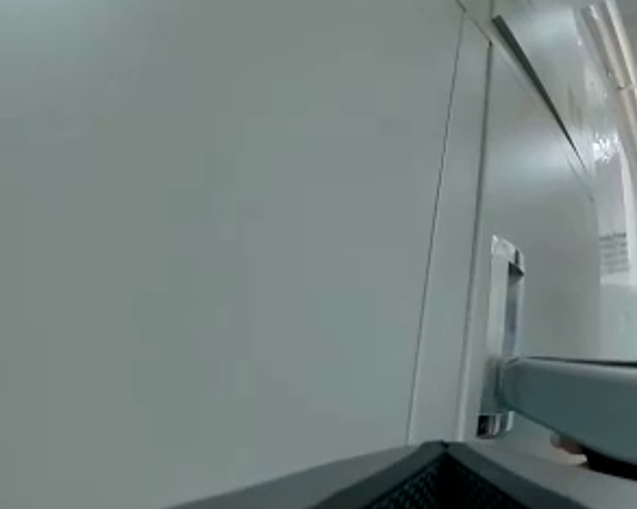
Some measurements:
[request] How far into the scene is the point at (225,57), counting from the camera?
(A) 5.1 centimeters
(B) 17.4 centimeters
(C) 9.4 centimeters
[reply] (C)
[request] Could you tell me how far apart the point at (225,57) and the point at (479,364) really are?
(A) 16.0 centimeters
(B) 4.0 centimeters
(C) 8.0 centimeters
[reply] (A)
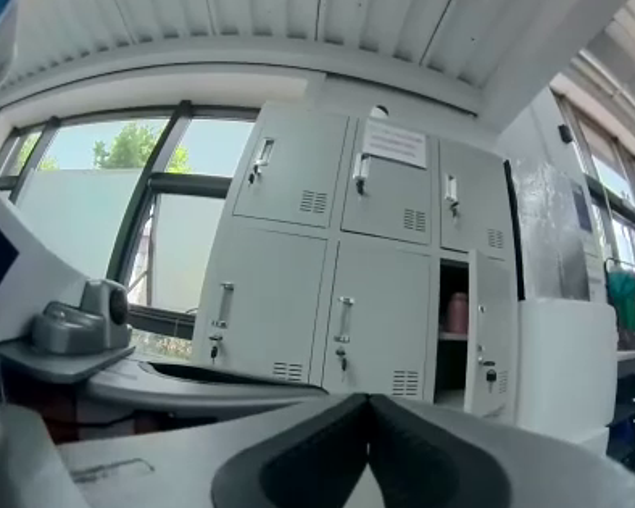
[request] How far into the scene is the open locker door located at (493,337), counting from the camera?
(A) 49.6 centimeters
(B) 83.4 centimeters
[reply] (A)
[request] Could you tell me how far apart the lockers located at (278,279) and the open locker door located at (493,337) really are?
(A) 10.7 centimeters
(B) 32.9 centimeters
(C) 57.6 centimeters
(D) 18.8 centimeters
[reply] (C)
